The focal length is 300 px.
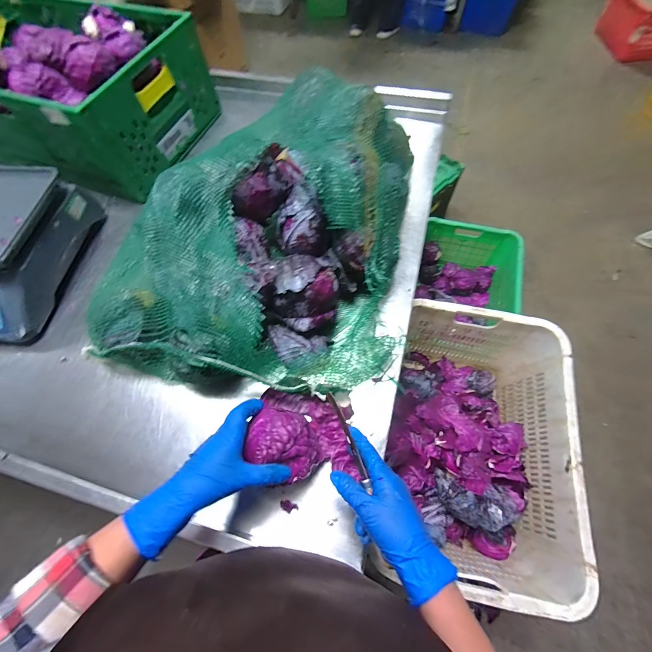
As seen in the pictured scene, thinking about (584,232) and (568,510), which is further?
(584,232)

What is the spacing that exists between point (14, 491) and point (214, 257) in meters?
1.439

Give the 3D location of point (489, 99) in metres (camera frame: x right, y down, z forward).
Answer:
(1.114, -1.545, 2.071)

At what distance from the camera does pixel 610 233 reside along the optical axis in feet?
4.974

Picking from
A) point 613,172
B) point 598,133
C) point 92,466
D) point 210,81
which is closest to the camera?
point 92,466

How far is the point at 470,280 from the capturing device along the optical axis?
134.2cm

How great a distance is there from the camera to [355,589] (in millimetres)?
262

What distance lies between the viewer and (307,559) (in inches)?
11.57

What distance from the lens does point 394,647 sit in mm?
203

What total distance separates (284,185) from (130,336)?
380 millimetres

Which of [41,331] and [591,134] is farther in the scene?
[591,134]

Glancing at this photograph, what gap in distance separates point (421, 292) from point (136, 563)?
4.121 ft

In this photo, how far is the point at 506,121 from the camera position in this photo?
76.48 inches

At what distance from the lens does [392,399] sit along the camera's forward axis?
0.520 metres

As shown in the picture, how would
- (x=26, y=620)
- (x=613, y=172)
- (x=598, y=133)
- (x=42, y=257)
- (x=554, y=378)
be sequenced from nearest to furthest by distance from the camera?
(x=26, y=620), (x=42, y=257), (x=554, y=378), (x=613, y=172), (x=598, y=133)

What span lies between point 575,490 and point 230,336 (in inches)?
29.04

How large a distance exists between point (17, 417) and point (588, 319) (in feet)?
6.211

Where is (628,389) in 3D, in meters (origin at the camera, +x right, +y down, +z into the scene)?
(1.217, 0.255, 1.222)

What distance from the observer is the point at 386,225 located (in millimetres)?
524

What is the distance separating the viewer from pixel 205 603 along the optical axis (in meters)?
0.205

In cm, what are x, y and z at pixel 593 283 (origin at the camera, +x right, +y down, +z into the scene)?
(123.5, -19.6, 140.2)

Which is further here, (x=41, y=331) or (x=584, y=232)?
(x=584, y=232)

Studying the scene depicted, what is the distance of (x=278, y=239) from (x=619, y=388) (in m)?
1.474
